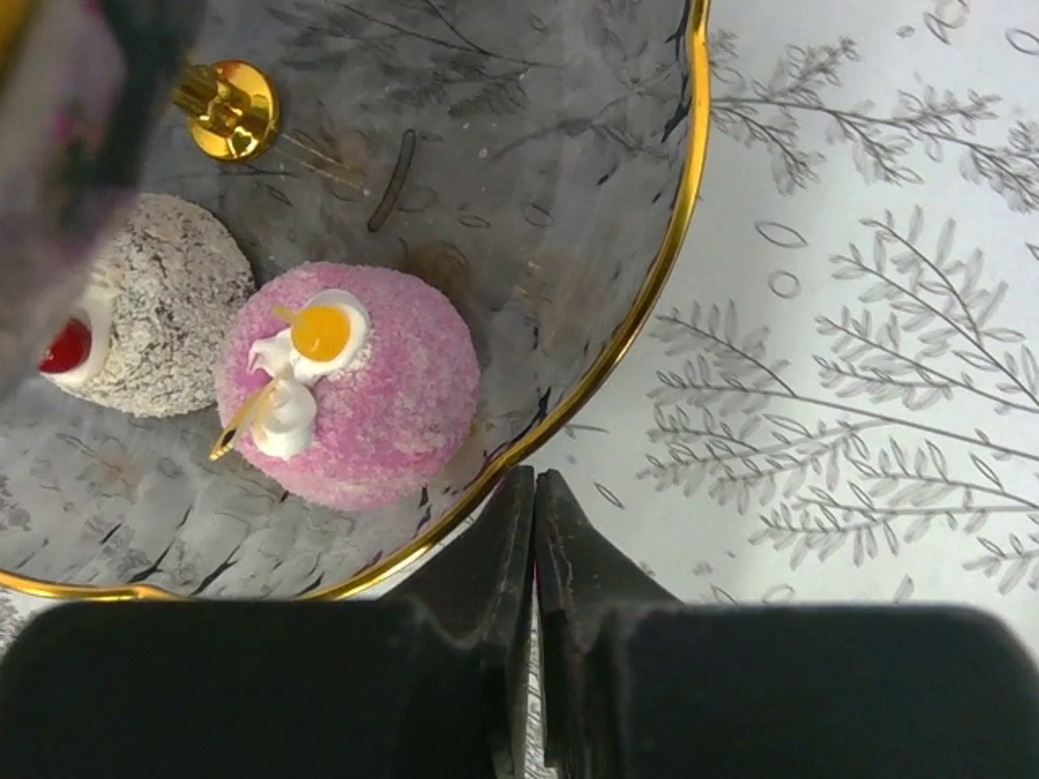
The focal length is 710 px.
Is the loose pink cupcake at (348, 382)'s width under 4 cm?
no

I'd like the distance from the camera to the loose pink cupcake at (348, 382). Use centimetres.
13.4 cm

